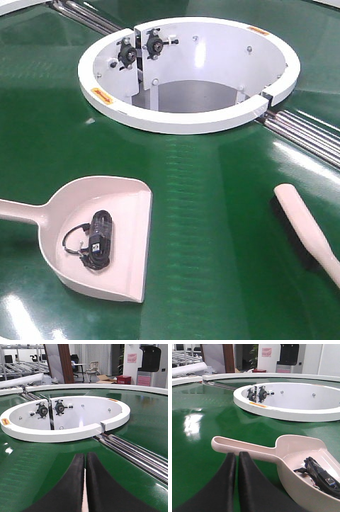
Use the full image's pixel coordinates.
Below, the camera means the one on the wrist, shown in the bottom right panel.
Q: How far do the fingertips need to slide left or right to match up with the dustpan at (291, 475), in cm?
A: 8.8 centimetres to the right, roughly.
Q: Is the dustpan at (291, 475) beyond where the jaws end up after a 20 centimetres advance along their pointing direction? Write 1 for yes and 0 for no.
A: 0
